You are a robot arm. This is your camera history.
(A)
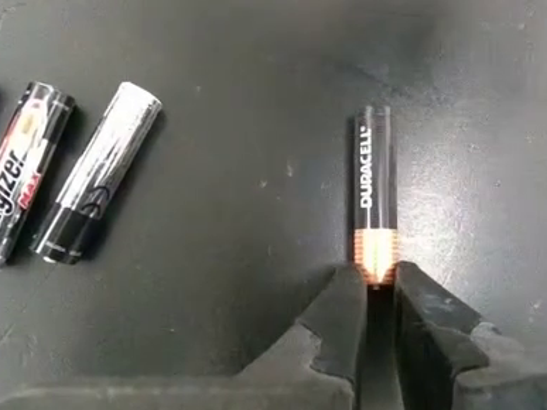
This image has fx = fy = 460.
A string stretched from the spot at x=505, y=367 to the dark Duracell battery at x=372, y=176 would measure 62 millimetres.
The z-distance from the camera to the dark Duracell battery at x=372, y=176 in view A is 112 millimetres.
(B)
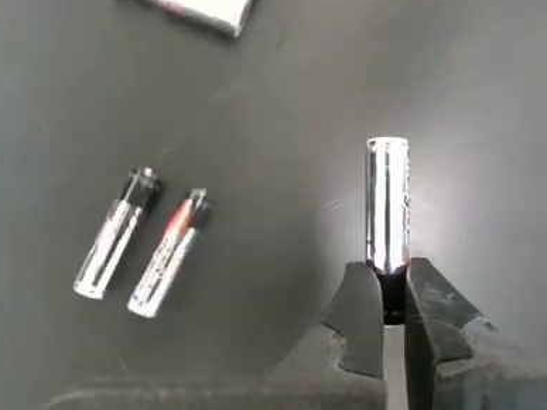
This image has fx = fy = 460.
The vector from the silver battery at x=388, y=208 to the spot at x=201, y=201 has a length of 81 millimetres.
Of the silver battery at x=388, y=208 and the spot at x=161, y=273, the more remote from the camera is the spot at x=161, y=273.
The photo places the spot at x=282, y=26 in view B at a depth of 175 millimetres.
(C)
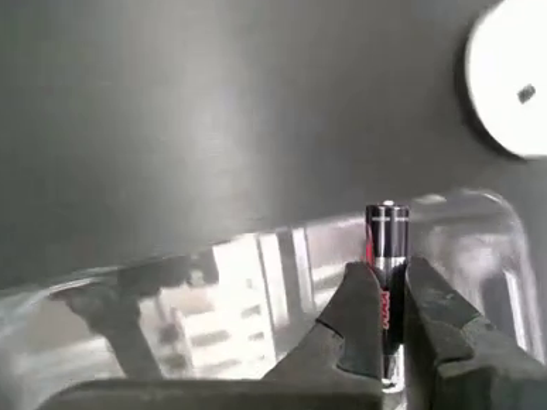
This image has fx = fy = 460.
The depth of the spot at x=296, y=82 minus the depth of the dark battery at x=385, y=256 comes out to 201 millimetres.
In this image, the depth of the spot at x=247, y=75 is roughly 293 millimetres.
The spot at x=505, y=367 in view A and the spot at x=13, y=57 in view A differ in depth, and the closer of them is the spot at x=505, y=367 in view A.
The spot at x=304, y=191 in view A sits 118 millimetres from the camera.
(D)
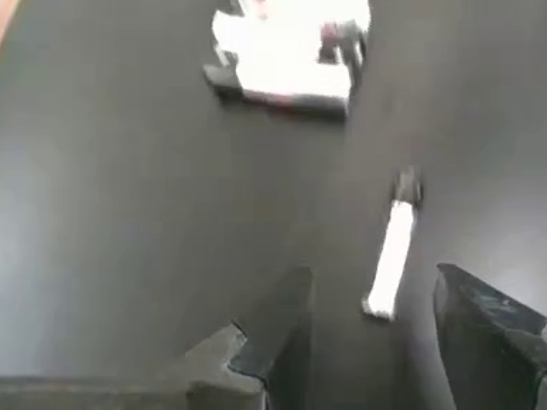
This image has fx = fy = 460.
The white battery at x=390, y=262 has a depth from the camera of 137 millimetres.
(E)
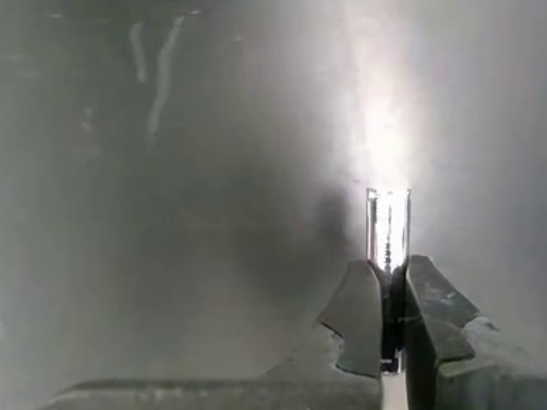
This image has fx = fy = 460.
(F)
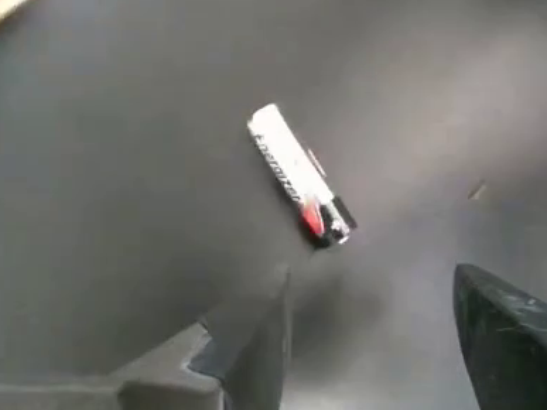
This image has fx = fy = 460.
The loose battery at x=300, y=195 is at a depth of 157 millimetres.
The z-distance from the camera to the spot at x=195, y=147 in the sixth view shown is 168 millimetres.
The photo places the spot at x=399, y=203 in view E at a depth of 100 millimetres.
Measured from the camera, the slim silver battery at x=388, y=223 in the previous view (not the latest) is 100 millimetres away.
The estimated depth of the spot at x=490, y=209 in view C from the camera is 355 millimetres.
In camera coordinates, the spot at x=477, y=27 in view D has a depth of 163 millimetres.
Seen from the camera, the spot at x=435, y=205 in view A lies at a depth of 116 millimetres.
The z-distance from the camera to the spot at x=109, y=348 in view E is 153 millimetres.
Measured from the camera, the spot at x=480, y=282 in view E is 149 millimetres away.
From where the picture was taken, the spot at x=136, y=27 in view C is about 272 millimetres away.
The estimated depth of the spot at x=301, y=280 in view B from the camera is 165 millimetres.
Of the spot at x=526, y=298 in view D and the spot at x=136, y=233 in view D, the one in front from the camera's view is the spot at x=526, y=298 in view D.
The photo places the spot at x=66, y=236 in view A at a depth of 109 millimetres.
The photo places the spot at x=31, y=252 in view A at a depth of 117 millimetres.
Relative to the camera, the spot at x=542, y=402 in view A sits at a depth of 40 millimetres.
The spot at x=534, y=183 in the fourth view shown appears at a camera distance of 141 millimetres.
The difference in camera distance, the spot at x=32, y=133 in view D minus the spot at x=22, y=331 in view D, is 27 millimetres.
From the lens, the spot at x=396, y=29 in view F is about 186 millimetres away.
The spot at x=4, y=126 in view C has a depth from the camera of 250 millimetres.
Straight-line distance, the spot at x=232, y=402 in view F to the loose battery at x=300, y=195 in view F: 99 millimetres.
